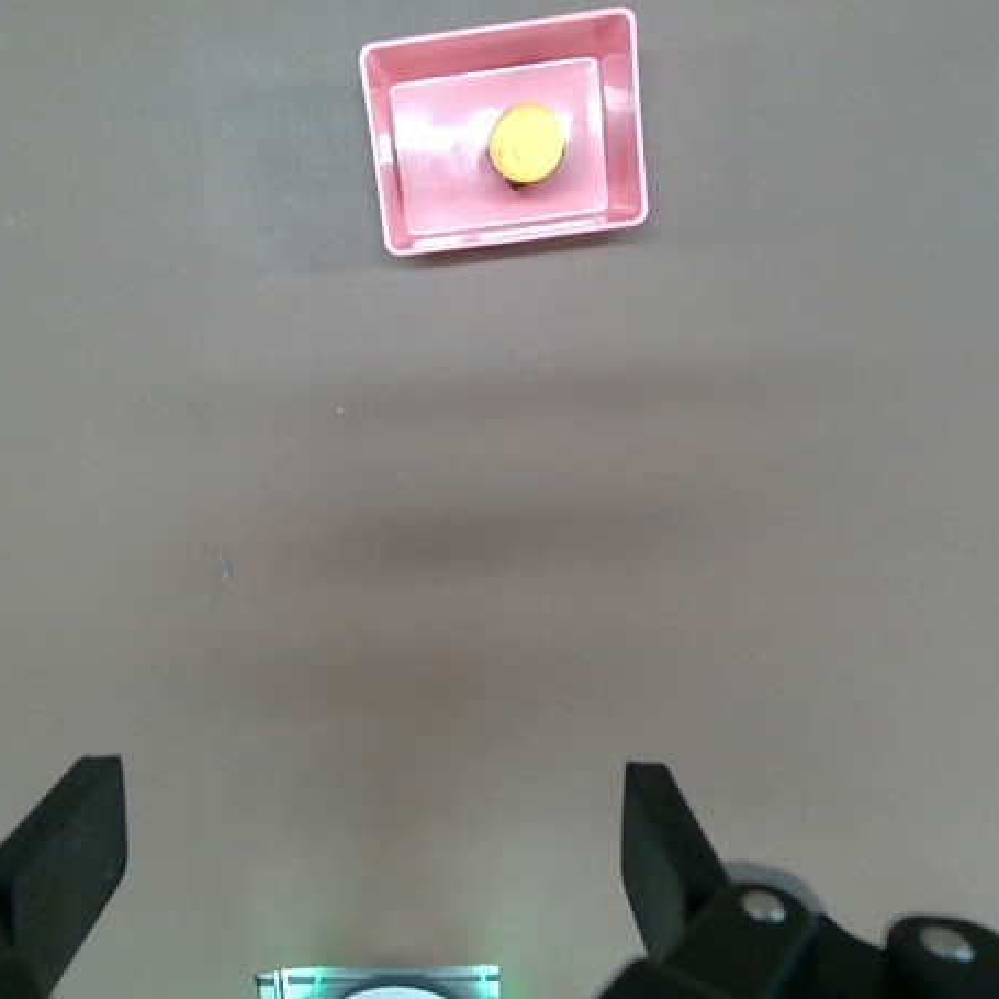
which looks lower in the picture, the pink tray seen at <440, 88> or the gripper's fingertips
the gripper's fingertips

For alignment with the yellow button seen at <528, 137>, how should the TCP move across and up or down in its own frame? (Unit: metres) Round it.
0.06 metres right / 0.20 metres up

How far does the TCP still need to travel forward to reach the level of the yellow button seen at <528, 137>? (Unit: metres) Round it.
0.30 metres

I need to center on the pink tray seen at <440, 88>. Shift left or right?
right

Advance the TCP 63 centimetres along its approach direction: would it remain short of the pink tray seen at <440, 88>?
no

